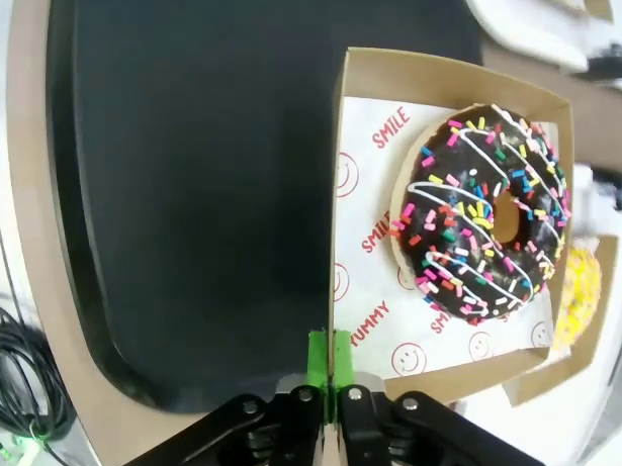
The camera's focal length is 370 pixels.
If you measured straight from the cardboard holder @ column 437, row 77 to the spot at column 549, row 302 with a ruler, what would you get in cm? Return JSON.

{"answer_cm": 12.9}

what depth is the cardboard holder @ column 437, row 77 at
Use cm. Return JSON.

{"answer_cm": 12.2}

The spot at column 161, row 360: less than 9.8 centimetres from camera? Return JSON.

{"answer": false}

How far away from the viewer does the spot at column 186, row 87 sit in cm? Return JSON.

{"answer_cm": 18.5}

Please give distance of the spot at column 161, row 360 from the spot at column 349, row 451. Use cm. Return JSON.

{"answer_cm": 18.0}

